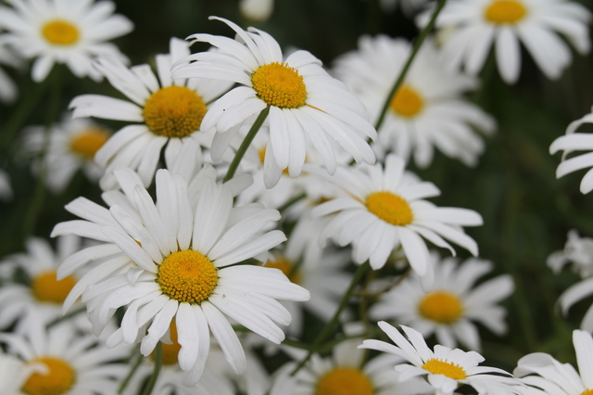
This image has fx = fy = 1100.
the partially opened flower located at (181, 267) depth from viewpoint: 24.5 cm
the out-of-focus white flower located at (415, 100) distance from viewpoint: 41.9 cm
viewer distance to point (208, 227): 25.3 cm
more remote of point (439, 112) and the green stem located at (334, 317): Point (439, 112)
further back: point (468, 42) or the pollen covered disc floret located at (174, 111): Point (468, 42)
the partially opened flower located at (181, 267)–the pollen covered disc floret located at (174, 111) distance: 4.4 cm
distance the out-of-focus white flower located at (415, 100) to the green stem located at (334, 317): 16.5 cm
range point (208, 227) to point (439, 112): 18.5 cm
